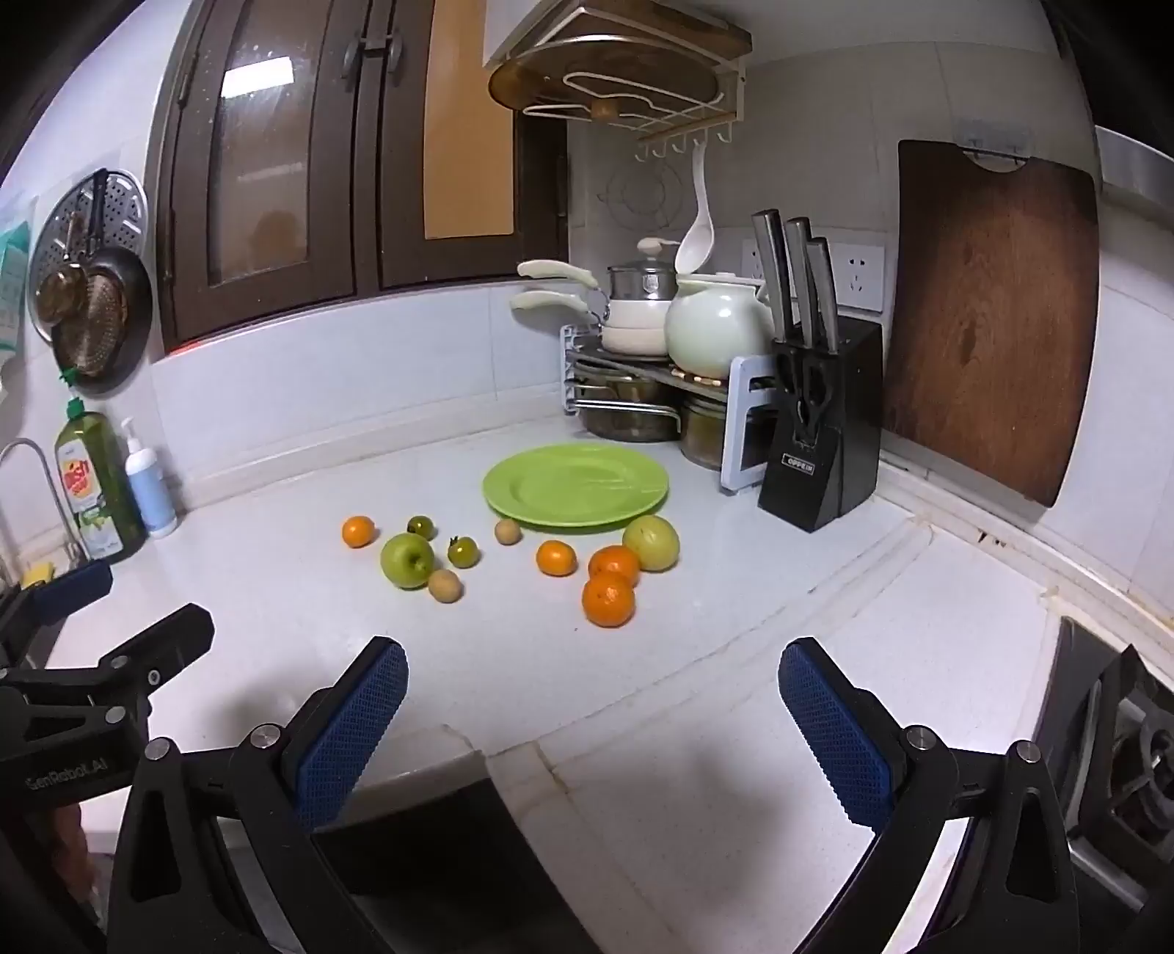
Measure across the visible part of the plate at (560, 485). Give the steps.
Real size ≈ 21.9 cm
Opposite edges: (483, 485), (668, 485)
Apparent size = 668 - 483 = 185 px
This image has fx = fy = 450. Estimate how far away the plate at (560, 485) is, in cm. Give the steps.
Depth = focal length · real size / apparent size = 450 · 21.9 / 185 = 53.3 cm
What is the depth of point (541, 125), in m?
0.633
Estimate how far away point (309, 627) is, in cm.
33.1
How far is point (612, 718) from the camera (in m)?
0.268
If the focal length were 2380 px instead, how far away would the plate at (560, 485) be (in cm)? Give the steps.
Depth = focal length · real size / apparent size = 2380 · 21.9 / 185 = 281.7 cm
